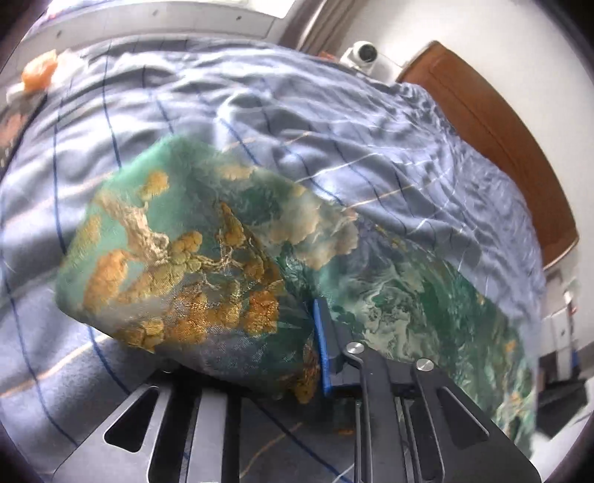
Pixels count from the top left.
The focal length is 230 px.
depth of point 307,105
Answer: 10.5 inches
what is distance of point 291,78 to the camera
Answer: 11.5 inches
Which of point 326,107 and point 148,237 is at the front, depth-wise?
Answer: Point 148,237
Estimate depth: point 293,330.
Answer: 3.6 inches
